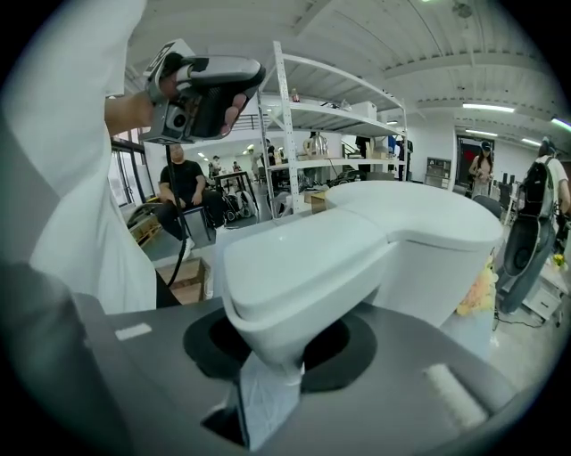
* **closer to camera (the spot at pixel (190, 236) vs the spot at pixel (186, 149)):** The spot at pixel (190, 236)
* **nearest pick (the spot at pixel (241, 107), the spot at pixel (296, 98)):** The spot at pixel (241, 107)
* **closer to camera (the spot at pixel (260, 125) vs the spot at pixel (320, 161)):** The spot at pixel (320, 161)
